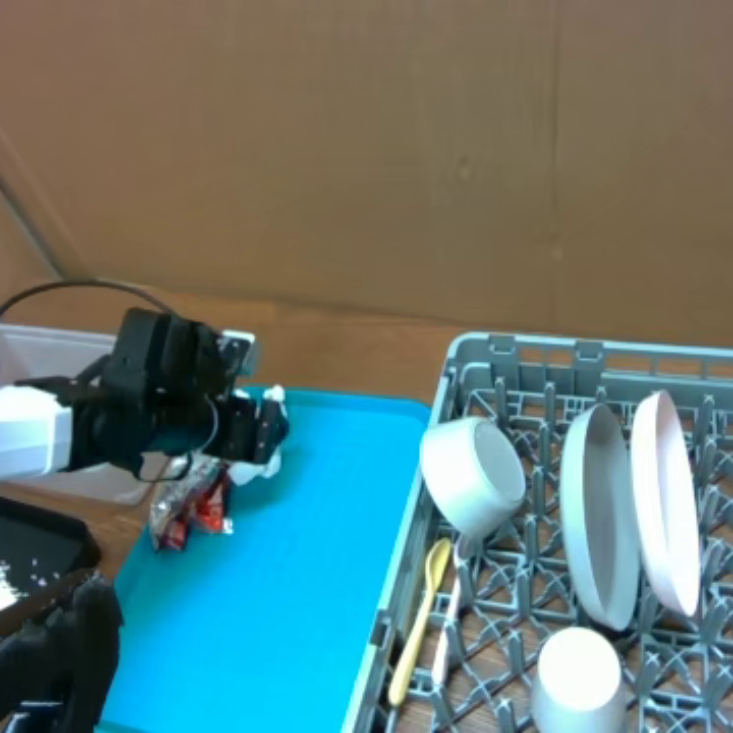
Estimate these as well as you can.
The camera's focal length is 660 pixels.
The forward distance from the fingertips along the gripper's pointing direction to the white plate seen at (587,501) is 347 mm.
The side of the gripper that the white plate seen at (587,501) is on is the right.
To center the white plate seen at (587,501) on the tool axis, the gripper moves 122 mm right and 237 mm down.
